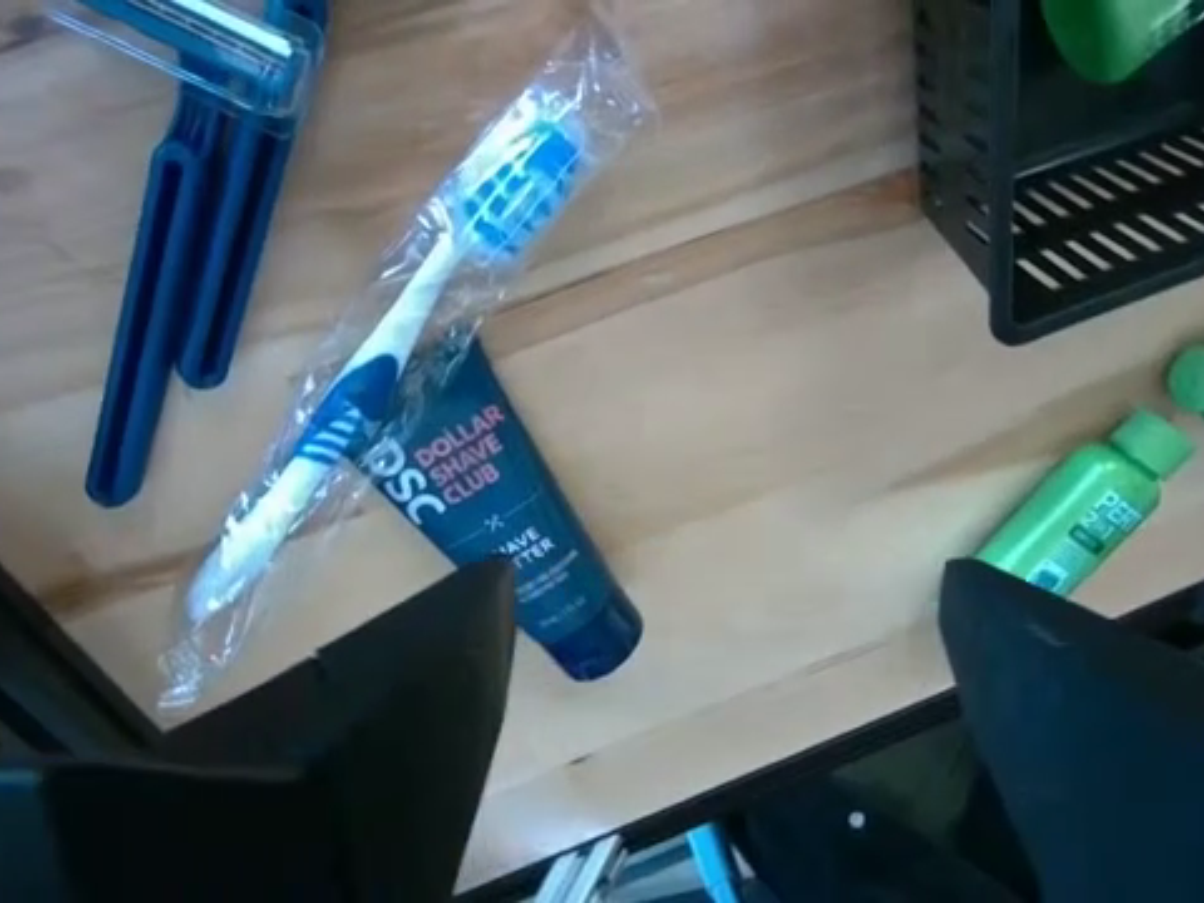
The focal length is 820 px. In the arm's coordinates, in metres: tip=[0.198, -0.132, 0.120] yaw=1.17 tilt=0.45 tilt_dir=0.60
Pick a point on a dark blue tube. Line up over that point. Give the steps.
Dark blue tube: at (500, 533)
Going straight down, the gripper lands at: (511, 293)
Error right in the image ~ -0.012 m
Error up in the image ~ -0.061 m
Image right, in the arm's axes = (cos(yaw), sin(yaw)) = (cos(1.17), sin(1.17)) = (0.390, 0.921)
Image up, in the arm's axes = (-sin(yaw), cos(yaw)) = (-0.921, 0.390)
Move = error right * image right + error up * image up = -0.012 * (0.390, 0.921) + (-0.061) * (-0.921, 0.390) = (0.052, -0.035) m
Goal = tip + move = (0.198, -0.132) + (0.052, -0.035) = (0.250, -0.167) m
Length of the move = sqrt(0.052**2 + (-0.035)**2) = 0.063 m
Already lined up (within 0.02 m)? 0.063 >= 0.02, so no
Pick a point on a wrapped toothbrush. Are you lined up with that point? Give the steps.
Wrapped toothbrush: at (400, 339)
Going straight down, the gripper lands at: (511, 293)
Error right in the image ~ -0.028 m
Error up in the image ~ -0.005 m
Image right, in the arm's axes = (cos(yaw), sin(yaw)) = (cos(1.17), sin(1.17)) = (0.390, 0.921)
Image up, in the arm's axes = (-sin(yaw), cos(yaw)) = (-0.921, 0.390)
Move = error right * image right + error up * image up = -0.028 * (0.390, 0.921) + (-0.005) * (-0.921, 0.390) = (-0.006, -0.028) m
Goal = tip + move = (0.198, -0.132) + (-0.006, -0.028) = (0.192, -0.160) m
Length of the move = sqrt((-0.006)**2 + (-0.028)**2) = 0.029 m
Lined up (within 0.02 m)? 0.029 >= 0.02, so no
